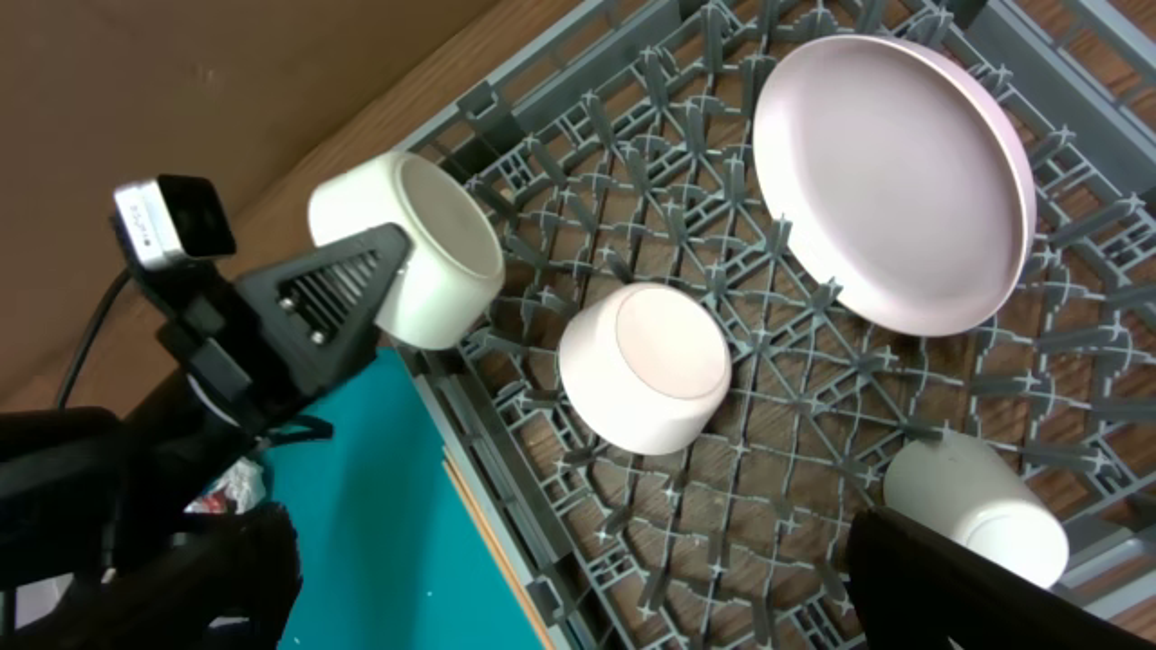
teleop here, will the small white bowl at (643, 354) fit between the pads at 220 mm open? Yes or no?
Yes
